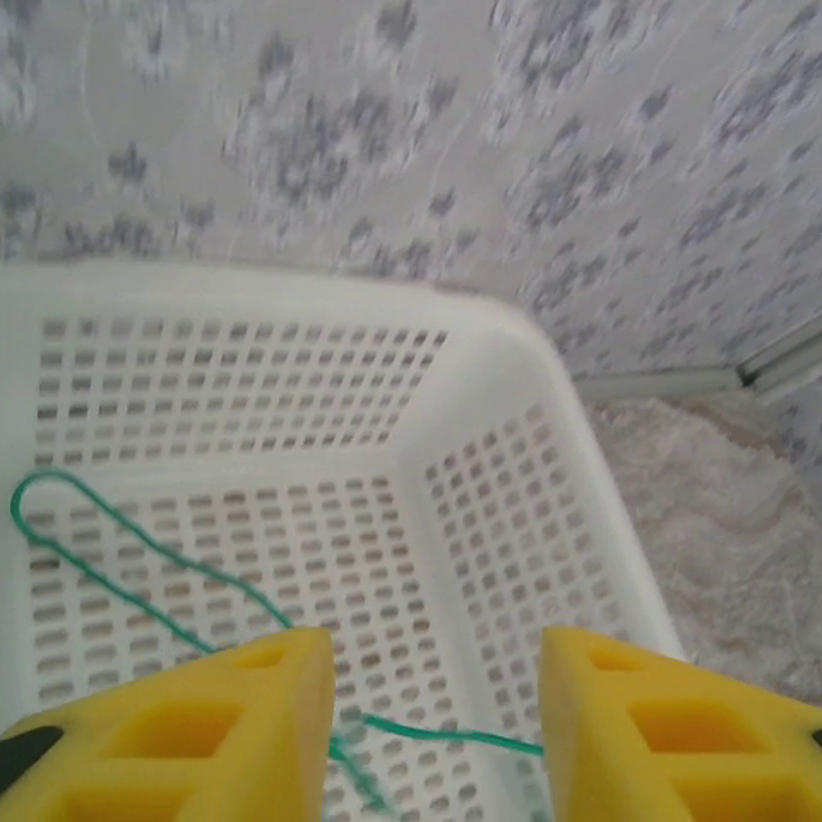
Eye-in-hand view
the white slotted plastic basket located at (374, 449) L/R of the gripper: Left.
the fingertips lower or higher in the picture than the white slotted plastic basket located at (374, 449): Lower.
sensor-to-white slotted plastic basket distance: 14.0 inches.
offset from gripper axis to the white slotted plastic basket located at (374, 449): 1.2 inches to the left / 3.9 inches down.
